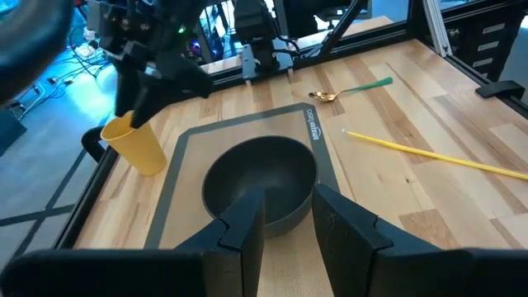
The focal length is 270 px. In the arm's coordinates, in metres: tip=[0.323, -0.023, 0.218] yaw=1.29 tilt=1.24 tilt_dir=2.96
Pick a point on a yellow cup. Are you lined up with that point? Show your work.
Yellow cup: pixel (136, 143)
Where the gripper would land if it went straight down: below the image
Gap right in the image: about -0.284 m
Gap up in the image: about 0.292 m
Image right, in the arm's axes = (cos(yaw), sin(yaw)) = (cos(1.29), sin(1.29)) = (0.277, 0.961)
Image up, in the arm's axes = (-sin(yaw), cos(yaw)) = (-0.961, 0.277)
Move = gap right * image right + gap up * image up = -0.284 * (0.277, 0.961) + 0.292 * (-0.961, 0.277) = (-0.359, -0.192) m
New position = tip + move = (0.323, -0.023) + (-0.359, -0.192) = (-0.036, -0.215) m
Distance to move = sqrt((-0.359)^2 + (-0.192)^2) = 0.407 m
Lined up (within 0.02 m)? 0.407 >= 0.02, so no
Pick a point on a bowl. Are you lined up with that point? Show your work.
Bowl: pixel (260, 176)
Where the gripper would land if it went straight down: below the image
Gap right in the image: about -0.079 m
Gap up in the image: about 0.218 m
Image right, in the arm's axes = (cos(yaw), sin(yaw)) = (cos(1.29), sin(1.29)) = (0.277, 0.961)
Image up, in the arm's axes = (-sin(yaw), cos(yaw)) = (-0.961, 0.277)
Move = gap right * image right + gap up * image up = -0.079 * (0.277, 0.961) + 0.218 * (-0.961, 0.277) = (-0.231, -0.016) m
New position = tip + move = (0.323, -0.023) + (-0.231, -0.016) = (0.092, -0.039) m
Distance to move = sqrt((-0.231)^2 + (-0.016)^2) = 0.232 m
Lined up (within 0.02 m)? 0.232 >= 0.02, so no
